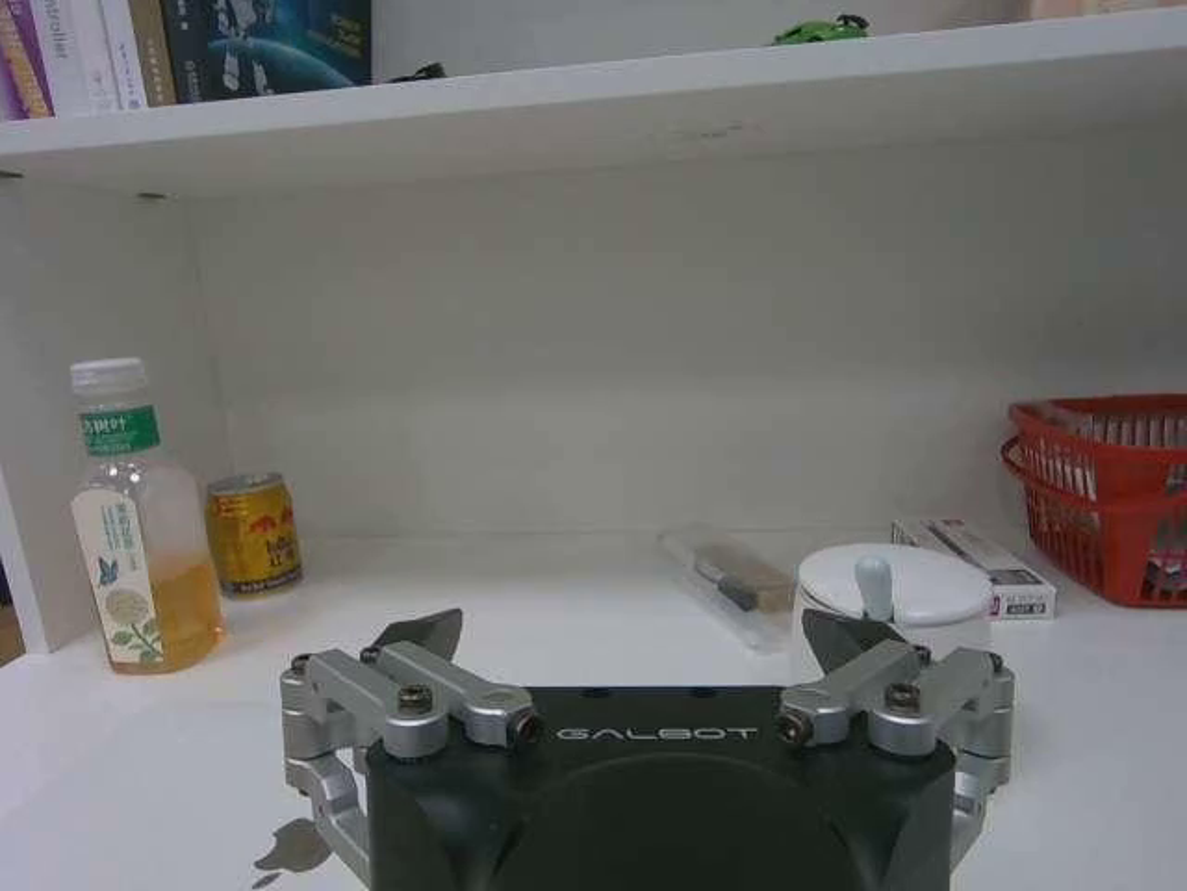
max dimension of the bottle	20.2cm
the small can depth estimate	57.5cm
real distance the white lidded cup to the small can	48.0cm
